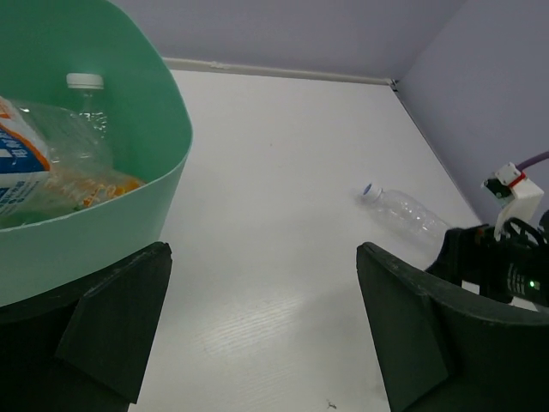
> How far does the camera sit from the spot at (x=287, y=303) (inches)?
The depth of the spot at (x=287, y=303) is 19.0 in.
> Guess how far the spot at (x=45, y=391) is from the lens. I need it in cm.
The estimated depth of the spot at (x=45, y=391) from the camera is 7.0 cm.
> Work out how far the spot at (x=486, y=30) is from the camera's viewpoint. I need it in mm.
The distance from the camera to the spot at (x=486, y=30) is 756 mm.
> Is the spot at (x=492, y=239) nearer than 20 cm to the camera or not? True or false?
false
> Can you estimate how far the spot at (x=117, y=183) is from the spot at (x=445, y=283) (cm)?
The distance from the spot at (x=445, y=283) to the spot at (x=117, y=183) is 26.6 cm.
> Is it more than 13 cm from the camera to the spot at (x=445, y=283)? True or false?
false
